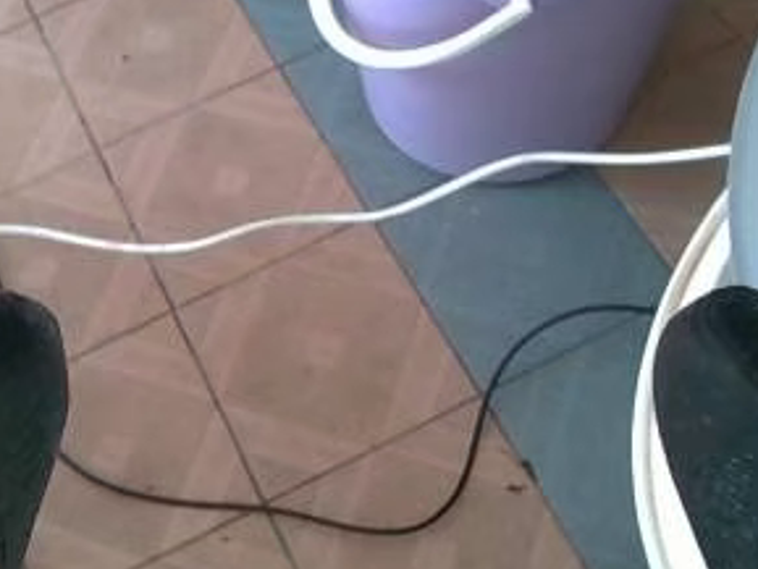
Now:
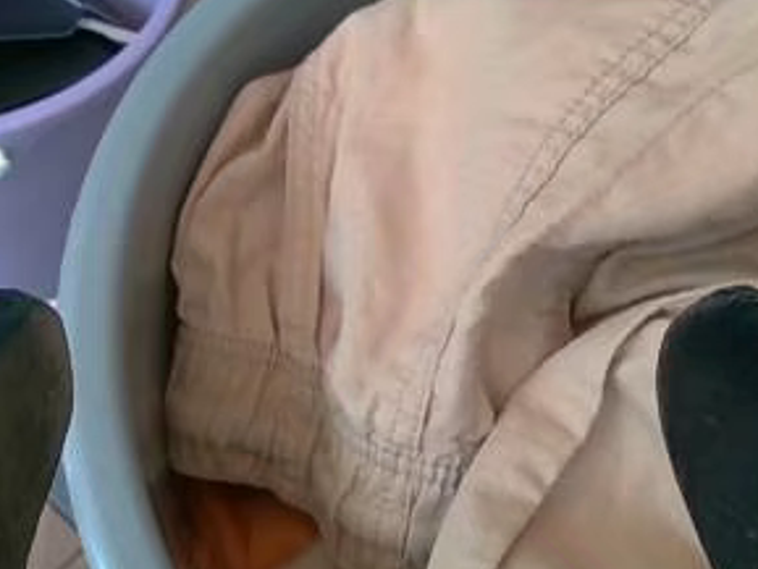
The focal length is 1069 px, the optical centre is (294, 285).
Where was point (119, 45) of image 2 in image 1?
out of view
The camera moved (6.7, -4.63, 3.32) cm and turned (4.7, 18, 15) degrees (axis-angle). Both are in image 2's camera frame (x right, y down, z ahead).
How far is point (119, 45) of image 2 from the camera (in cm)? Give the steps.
Same point in image 1: out of view, so can't triangulate
Depth: about 77.5 cm
